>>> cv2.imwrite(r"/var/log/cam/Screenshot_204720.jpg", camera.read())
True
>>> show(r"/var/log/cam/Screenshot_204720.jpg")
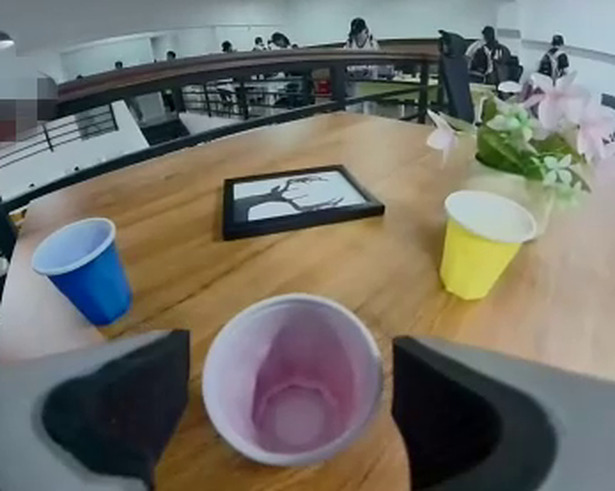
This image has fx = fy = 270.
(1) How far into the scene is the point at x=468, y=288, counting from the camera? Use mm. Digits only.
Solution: 220
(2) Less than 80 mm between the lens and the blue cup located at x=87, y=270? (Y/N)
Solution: N
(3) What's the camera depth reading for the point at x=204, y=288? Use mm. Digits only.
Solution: 247
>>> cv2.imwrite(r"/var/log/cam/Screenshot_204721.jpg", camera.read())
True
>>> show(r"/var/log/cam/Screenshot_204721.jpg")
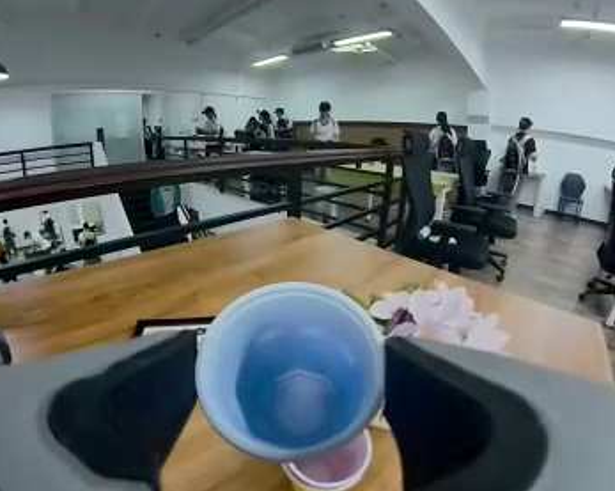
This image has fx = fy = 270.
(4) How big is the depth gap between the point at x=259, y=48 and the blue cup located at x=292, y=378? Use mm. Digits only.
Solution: 5029
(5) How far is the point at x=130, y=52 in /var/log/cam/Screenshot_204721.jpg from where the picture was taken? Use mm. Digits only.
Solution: 3716
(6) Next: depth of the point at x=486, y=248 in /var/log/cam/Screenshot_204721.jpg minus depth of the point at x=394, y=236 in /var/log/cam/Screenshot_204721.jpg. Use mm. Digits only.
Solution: -564
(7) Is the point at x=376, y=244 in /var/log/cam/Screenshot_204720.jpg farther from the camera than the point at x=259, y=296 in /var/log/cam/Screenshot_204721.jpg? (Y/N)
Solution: Y
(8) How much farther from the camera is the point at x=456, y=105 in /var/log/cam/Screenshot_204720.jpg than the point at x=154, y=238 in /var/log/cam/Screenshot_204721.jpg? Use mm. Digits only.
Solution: 597
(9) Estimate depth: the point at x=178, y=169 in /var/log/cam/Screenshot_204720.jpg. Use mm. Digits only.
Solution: 501
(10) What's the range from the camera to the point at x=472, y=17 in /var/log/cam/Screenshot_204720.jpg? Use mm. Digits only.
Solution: 3318
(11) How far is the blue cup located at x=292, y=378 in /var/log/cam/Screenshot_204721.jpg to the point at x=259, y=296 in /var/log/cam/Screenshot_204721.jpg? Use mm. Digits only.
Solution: 40
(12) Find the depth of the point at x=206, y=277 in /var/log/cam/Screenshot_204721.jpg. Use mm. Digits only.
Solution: 594
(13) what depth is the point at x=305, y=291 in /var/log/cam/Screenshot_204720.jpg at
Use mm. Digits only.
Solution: 244
